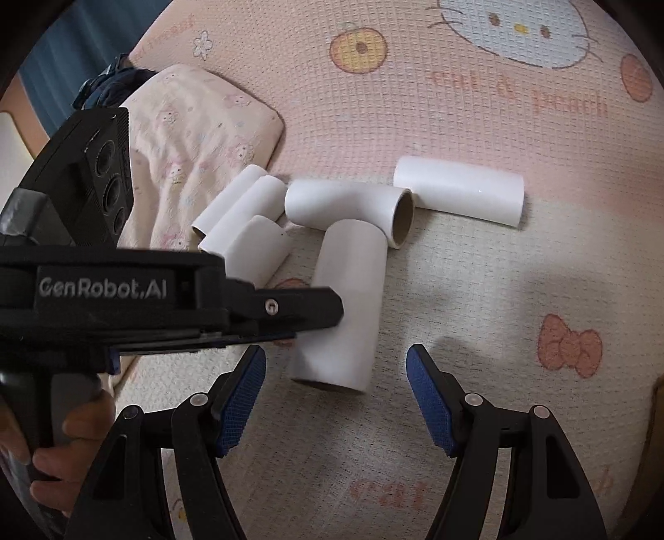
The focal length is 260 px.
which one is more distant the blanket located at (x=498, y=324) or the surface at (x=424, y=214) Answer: The surface at (x=424, y=214).
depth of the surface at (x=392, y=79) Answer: 199 millimeters.
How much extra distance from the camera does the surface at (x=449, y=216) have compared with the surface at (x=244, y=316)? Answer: 96 millimeters.
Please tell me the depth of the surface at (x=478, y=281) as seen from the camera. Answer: 144 millimeters.
